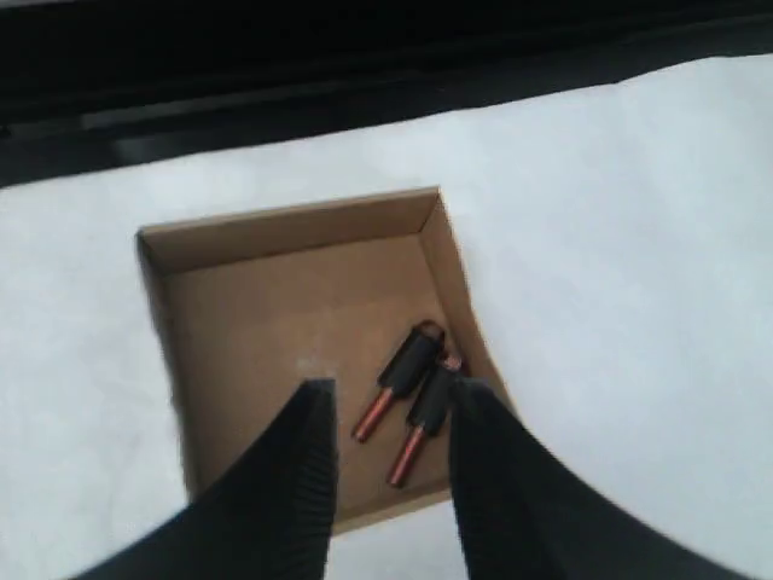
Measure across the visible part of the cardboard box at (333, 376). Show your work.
Real size ≈ 14.4 cm
Edge pixels: (299, 207), (364, 524)
Apparent size = √((364 − 299)² + (524 − 207)²) = 324 px
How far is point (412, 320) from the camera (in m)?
0.324
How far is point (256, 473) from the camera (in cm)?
8.2
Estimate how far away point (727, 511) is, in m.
0.323
